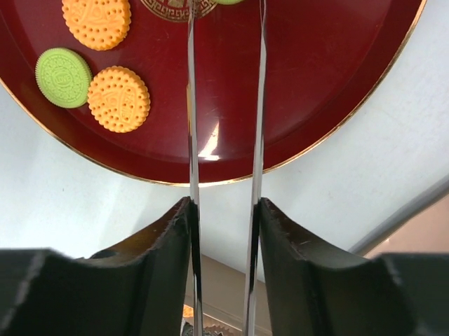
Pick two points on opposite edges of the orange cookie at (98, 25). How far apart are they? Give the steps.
Real size ≈ 4.4 cm
Endpoints: (67, 25), (129, 25)
Size in pixels = 129 − 67 = 62 px
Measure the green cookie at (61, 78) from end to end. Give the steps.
Real size ≈ 4.4 cm
Endpoints: (56, 104), (68, 50)
Size in pixels = √((68 − 56)² + (104 − 50)²) = 55 px
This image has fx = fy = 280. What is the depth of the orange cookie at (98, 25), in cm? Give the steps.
Depth = focal length × real size / size in pixels = 280 × 4.4 / 62 = 19.9 cm
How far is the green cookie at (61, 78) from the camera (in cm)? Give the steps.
Depth = focal length × real size / size in pixels = 280 × 4.4 / 55 = 22.4 cm
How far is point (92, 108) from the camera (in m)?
0.21
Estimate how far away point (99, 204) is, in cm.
25.5
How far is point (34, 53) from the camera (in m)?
0.21
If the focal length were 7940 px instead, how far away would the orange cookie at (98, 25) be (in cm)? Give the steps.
Depth = focal length × real size / size in pixels = 7940 × 4.4 / 62 = 563.5 cm
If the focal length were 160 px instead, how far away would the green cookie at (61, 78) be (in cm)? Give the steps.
Depth = focal length × real size / size in pixels = 160 × 4.4 / 55 = 12.8 cm
